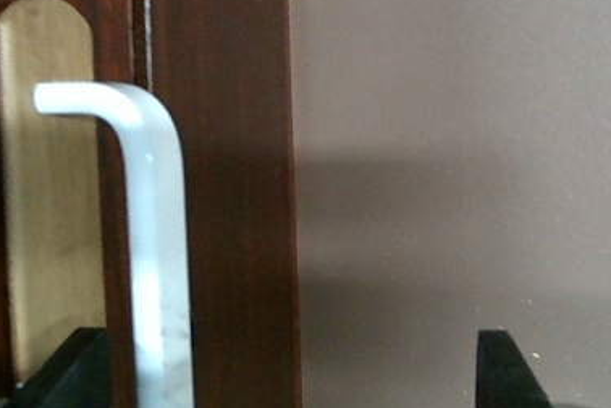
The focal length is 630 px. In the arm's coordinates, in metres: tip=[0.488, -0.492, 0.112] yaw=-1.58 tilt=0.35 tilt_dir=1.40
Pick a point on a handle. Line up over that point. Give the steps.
Handle: pixel (141, 122)
Where the gripper would land: (403, 254)
Error right in the picture ≈ -0.022 m
Error up in the picture ≈ 0.064 m
Picture right, in the arm's axes = (cos(yaw), sin(yaw)) = (cos(-1.58), sin(-1.58)) = (-0.009, -1.000)
Picture up, in the arm's axes = (-sin(yaw), cos(yaw)) = (1.000, -0.009)
Move = error right * picture right + error up * picture up = -0.022 * (-0.009, -1.000) + 0.064 * (1.000, -0.009) = (0.064, 0.021) m
Goal = tip + move = (0.488, -0.492) + (0.064, 0.021) = (0.552, -0.471) m
Distance to move = sqrt(0.064^2 + 0.021^2) = 0.067 m
Lined up before moving (within 0.02 m)? 0.067 >= 0.02, so no
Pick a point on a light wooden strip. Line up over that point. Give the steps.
Light wooden strip: pixel (44, 41)
Where the gripper would land: (403, 254)
Error right in the picture ≈ -0.047 m
Error up in the picture ≈ 0.084 m
Picture right, in the arm's axes = (cos(yaw), sin(yaw)) = (cos(-1.58), sin(-1.58)) = (-0.009, -1.000)
Picture up, in the arm's axes = (-sin(yaw), cos(yaw)) = (1.000, -0.009)
Move = error right * picture right + error up * picture up = -0.047 * (-0.009, -1.000) + 0.084 * (1.000, -0.009) = (0.084, 0.046) m
Goal = tip + move = (0.488, -0.492) + (0.084, 0.046) = (0.572, -0.446) m
Distance to move = sqrt(0.084^2 + 0.046^2) = 0.096 m
Lined up before moving (within 0.02 m)? 0.096 >= 0.02, so no
